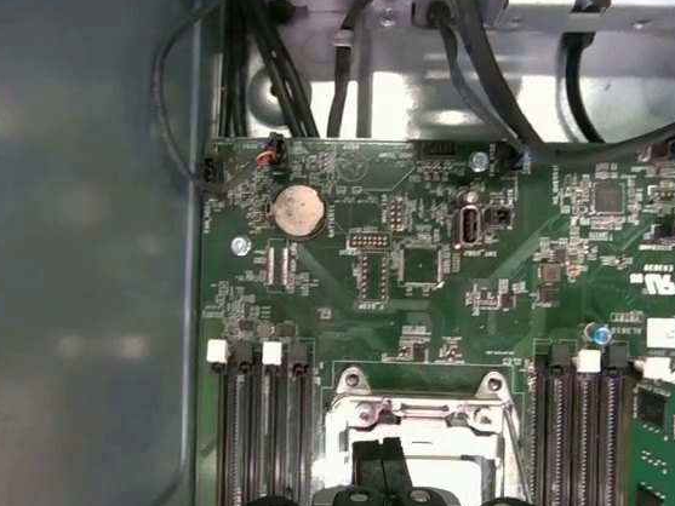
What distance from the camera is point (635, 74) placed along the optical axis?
0.20 meters

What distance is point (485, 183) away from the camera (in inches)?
7.50

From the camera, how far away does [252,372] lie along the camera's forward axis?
0.593 ft

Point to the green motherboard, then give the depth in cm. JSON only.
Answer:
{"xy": [428, 271], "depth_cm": 19.0}

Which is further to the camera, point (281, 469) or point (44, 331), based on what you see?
point (281, 469)

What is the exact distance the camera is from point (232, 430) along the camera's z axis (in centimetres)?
18.8

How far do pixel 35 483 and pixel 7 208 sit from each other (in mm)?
59

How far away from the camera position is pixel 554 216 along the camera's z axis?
0.19 m

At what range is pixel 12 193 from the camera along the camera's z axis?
0.324 ft

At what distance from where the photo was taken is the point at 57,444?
11.1cm

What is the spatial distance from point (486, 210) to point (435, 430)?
88 millimetres

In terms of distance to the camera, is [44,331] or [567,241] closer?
[44,331]

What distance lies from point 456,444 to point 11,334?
0.489ft

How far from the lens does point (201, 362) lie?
0.19 meters

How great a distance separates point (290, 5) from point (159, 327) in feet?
0.48

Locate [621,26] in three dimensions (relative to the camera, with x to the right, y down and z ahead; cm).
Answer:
(7.0, -5.6, 11.7)

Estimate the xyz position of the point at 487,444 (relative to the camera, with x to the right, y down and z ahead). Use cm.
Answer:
(5.7, 7.3, 17.9)
